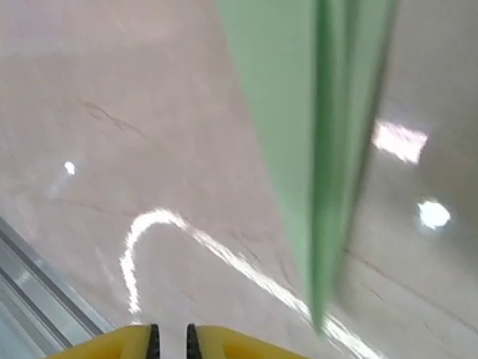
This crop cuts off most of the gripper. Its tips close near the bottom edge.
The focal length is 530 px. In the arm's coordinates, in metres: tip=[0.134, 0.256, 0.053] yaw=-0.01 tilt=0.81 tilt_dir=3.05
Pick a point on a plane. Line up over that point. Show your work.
Plane: pixel (306, 27)
Spot straight below the gripper: (328, 240)
Offset right in the picture ≈ -0.010 m
Offset up in the picture ≈ 0.048 m
Picture right, in the arm's axes = (cos(yaw), sin(yaw)) = (cos(-0.01), sin(-0.01)) = (1.000, -0.010)
Picture up, in the arm's axes = (-sin(yaw), cos(yaw)) = (0.010, 1.000)
Move = offset right × picture right + offset up × picture up = -0.010 × (1.000, -0.010) + 0.048 × (0.010, 1.000) = (-0.010, 0.048) m
New position = tip + move = (0.134, 0.256) + (-0.010, 0.048) = (0.124, 0.304) m
Distance to move = √((-0.010)² + 0.048²) = 0.049 m
Lined up before the move (within 0.02 m)? 0.049 ≥ 0.02, so no
